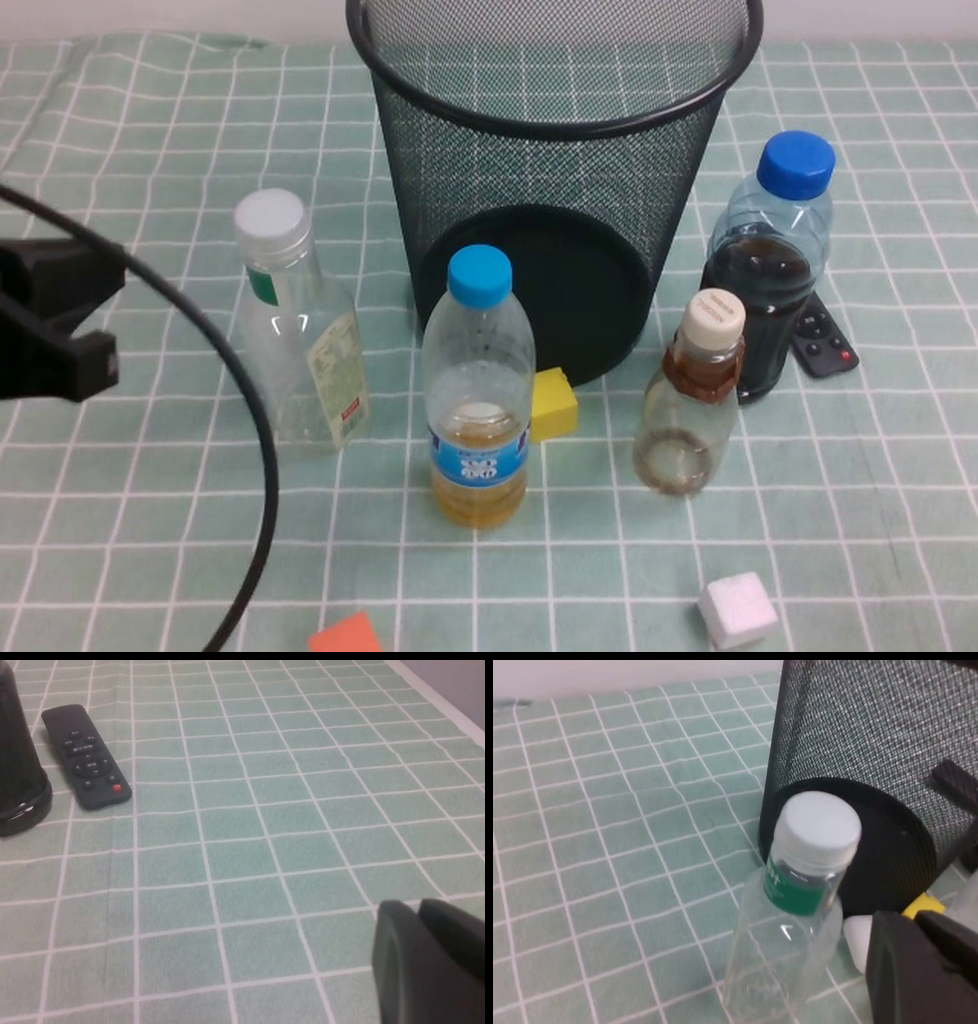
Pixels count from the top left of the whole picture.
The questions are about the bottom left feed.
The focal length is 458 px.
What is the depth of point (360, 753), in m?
0.489
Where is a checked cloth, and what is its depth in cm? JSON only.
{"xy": [265, 834], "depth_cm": 38.2}
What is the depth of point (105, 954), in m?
0.287
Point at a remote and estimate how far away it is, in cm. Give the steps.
Pixel: (85, 754)
Edges: (64, 768), (105, 744)
Apparent size = √((105 − 64)² + (768 − 744)²) = 48 px
Real size ≈ 4.7 cm
Depth = focal length × real size / apparent size = 458 × 4.7 / 48 = 44.8 cm
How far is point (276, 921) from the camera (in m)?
0.313
